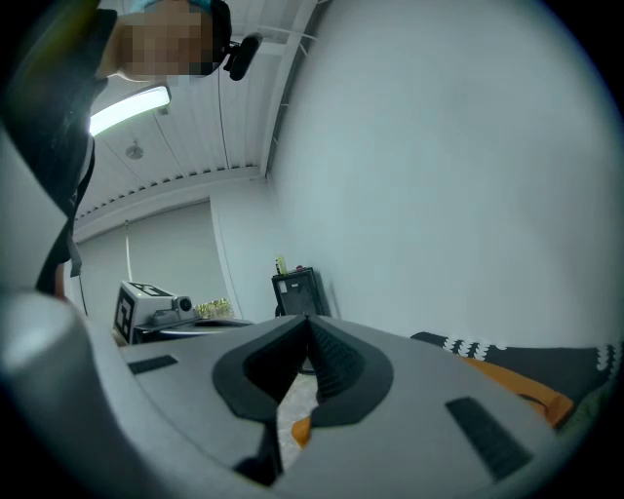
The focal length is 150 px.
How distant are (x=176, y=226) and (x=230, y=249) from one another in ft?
3.552

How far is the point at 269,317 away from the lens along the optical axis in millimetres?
2055

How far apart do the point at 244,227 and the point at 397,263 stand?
6.985 ft

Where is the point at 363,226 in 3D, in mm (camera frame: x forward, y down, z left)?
(822, -110, -295)

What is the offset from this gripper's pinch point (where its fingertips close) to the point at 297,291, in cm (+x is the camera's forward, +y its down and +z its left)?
(114.6, 35.0, 11.4)

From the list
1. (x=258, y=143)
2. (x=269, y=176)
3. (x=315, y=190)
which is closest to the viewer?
(x=315, y=190)

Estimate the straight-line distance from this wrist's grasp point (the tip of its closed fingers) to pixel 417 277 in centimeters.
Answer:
66.5

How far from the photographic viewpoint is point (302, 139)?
46.28 inches

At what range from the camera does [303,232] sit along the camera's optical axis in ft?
5.154

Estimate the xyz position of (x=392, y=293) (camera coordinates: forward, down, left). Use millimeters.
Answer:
(716, 258, -431)

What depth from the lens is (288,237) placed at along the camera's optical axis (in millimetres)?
2079

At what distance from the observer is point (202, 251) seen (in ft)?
6.701

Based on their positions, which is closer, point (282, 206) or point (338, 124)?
point (338, 124)

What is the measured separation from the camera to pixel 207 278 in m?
2.005

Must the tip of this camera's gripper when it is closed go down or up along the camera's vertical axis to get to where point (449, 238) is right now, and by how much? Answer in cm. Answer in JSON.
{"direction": "up", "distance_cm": 7.9}

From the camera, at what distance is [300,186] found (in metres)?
1.414

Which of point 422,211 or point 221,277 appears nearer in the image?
point 422,211

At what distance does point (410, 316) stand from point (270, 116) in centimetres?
209.5

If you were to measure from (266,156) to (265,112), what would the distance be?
64.1 cm

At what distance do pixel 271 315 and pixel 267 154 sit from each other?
237.4 cm

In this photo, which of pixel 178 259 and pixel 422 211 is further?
pixel 178 259

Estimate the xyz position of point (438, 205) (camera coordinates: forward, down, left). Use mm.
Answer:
(429, -146, -456)

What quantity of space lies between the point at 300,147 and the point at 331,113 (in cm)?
51.5

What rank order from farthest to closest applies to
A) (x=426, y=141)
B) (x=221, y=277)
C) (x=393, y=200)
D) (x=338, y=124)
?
(x=221, y=277) → (x=338, y=124) → (x=393, y=200) → (x=426, y=141)

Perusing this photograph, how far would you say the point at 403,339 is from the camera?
6.5 centimetres

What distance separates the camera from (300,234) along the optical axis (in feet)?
5.438

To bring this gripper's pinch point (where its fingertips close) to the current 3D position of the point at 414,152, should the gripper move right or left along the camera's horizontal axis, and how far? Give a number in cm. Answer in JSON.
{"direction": "right", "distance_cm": 40.4}
